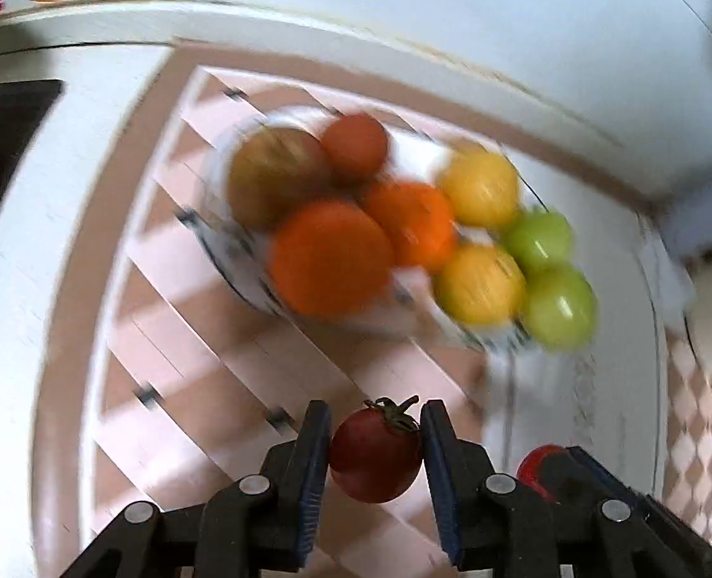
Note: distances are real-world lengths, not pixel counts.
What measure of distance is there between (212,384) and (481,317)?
16.9cm

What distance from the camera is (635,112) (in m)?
0.297

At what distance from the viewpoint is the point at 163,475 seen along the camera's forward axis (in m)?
0.191

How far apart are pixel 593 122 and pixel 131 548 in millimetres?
470

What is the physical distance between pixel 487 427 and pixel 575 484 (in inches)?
4.98

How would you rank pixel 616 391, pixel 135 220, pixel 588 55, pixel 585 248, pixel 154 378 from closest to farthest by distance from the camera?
pixel 154 378 → pixel 135 220 → pixel 588 55 → pixel 616 391 → pixel 585 248

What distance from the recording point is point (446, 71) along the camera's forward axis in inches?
12.03

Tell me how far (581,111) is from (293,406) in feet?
1.276

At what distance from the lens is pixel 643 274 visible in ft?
1.182

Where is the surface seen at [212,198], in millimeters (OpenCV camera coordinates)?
(-89, -57, 224)

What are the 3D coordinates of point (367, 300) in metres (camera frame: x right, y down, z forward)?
(0.006, 0.006, 0.207)

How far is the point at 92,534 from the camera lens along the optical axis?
16.3 cm

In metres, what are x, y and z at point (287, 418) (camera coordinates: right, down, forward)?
(-0.042, 0.078, 0.223)

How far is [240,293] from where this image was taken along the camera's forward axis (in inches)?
8.19

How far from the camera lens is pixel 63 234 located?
0.697ft

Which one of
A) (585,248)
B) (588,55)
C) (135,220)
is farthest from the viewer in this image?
(585,248)

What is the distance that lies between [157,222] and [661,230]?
1.820 ft

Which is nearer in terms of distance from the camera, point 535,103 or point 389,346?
point 389,346

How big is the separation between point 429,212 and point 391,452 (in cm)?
16.0

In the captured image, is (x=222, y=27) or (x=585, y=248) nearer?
(x=222, y=27)

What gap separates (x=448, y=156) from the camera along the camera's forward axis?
0.938 ft

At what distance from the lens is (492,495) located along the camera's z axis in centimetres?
6.7

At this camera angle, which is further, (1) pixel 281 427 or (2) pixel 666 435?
(2) pixel 666 435
